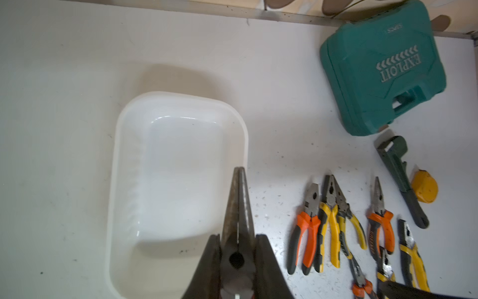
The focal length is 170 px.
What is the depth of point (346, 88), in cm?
31.1
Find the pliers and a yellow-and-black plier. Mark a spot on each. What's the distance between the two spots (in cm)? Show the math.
Pliers: pixel (381, 216), depth ~ 35.7 cm
Yellow-and-black plier: pixel (414, 272), depth ~ 37.9 cm
Offset across the image ~ 15.9 cm
Depth offset = 37.9 - 35.7 = 2.2 cm
Straight-line distance = sqrt(offset across the image**2 + depth offset**2) = sqrt(15.9**2 + 2.2**2) = 16.1 cm
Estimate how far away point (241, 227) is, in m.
0.075
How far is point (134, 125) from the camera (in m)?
0.243
